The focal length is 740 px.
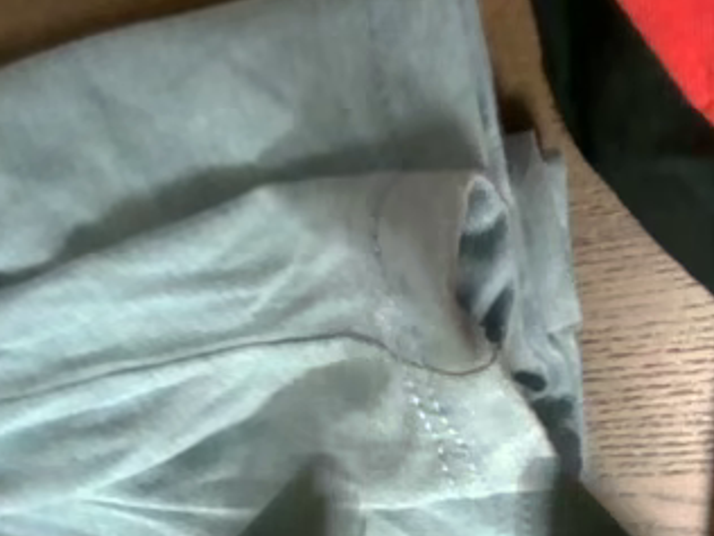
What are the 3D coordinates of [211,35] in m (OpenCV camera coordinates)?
(-0.025, -0.040, 0.126)

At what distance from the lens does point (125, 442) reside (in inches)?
6.23

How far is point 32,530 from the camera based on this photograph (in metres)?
0.179

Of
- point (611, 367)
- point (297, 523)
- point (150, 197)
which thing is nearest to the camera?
point (297, 523)

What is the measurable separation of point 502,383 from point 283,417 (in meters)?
0.048

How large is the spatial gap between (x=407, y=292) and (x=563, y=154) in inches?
1.74

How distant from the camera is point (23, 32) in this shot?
0.471 ft

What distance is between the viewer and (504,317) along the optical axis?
124 millimetres

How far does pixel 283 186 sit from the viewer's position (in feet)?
0.428

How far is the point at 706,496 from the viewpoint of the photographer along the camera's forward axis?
17.4 cm

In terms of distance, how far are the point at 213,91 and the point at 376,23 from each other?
0.104ft

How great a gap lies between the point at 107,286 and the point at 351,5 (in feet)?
0.225

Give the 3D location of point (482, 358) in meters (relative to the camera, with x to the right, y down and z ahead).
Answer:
(0.022, 0.015, 0.124)

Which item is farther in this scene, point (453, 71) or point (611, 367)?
point (611, 367)

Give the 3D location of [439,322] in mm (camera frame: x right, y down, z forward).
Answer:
(14, 9, 123)

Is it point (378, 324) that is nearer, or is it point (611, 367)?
point (378, 324)

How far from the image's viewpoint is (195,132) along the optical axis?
13.2 centimetres

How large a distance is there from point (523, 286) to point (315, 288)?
1.46 inches

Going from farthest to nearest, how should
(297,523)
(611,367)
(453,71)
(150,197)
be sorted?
(611,367)
(150,197)
(453,71)
(297,523)

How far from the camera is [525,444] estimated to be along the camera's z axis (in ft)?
0.437

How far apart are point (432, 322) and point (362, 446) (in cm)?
3.5

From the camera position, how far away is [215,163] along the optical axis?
0.437 feet
